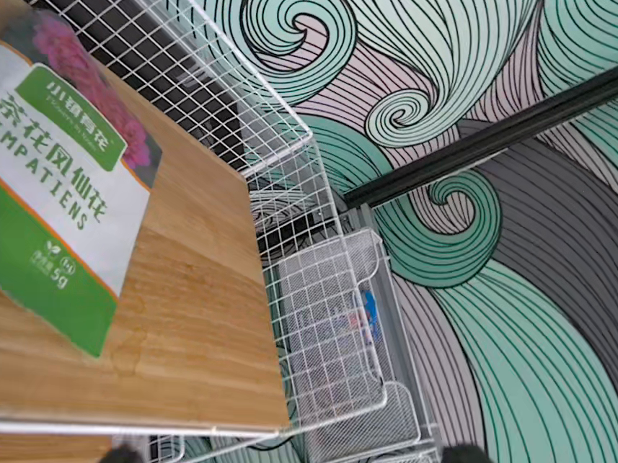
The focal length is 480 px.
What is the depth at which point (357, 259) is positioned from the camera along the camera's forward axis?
69.5 centimetres

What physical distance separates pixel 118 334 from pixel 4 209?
0.072 metres

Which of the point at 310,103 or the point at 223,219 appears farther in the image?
the point at 310,103

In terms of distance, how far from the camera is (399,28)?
1.751 feet

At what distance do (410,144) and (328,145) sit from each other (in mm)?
132

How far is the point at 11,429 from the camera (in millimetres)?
170

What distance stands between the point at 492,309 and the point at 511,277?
0.050m

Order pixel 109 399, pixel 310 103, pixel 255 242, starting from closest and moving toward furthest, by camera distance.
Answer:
1. pixel 109 399
2. pixel 255 242
3. pixel 310 103

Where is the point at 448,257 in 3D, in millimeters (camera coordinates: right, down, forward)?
(205, 34, 734)

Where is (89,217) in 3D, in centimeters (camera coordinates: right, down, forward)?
(-10.4, -0.7, 22.5)

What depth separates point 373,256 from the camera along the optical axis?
0.687 meters

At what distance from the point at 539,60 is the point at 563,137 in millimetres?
133

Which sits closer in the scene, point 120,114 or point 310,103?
point 120,114

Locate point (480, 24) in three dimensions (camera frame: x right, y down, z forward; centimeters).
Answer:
(19.8, -22.7, 55.6)

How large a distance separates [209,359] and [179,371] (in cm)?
2.8

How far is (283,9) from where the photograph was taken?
478 mm

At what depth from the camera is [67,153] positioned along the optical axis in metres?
0.222

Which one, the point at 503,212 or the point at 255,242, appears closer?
the point at 255,242

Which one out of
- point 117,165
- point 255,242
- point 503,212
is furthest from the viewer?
point 503,212

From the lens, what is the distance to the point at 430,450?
0.616 meters

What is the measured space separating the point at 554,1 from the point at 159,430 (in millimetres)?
581

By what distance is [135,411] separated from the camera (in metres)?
0.218

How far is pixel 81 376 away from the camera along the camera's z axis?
0.198 m
